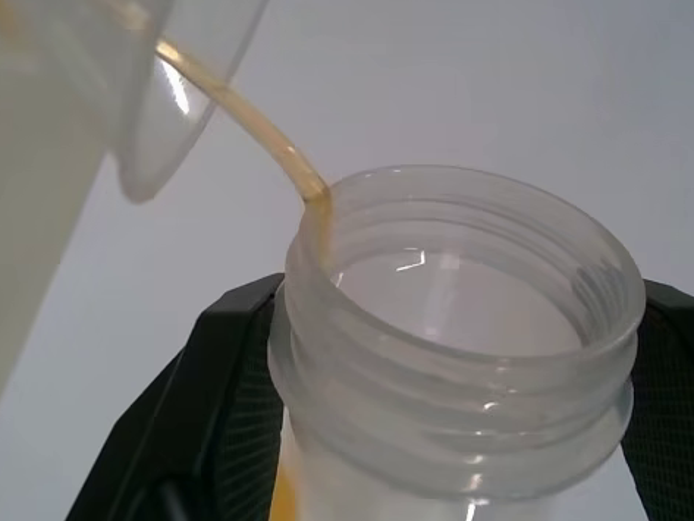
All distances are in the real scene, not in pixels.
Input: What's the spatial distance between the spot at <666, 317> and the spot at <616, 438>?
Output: 0.018 metres.
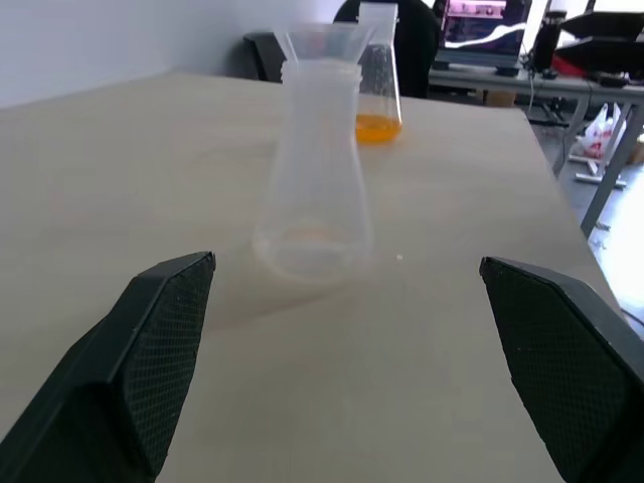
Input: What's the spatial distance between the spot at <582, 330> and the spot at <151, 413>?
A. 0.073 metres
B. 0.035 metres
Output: A.
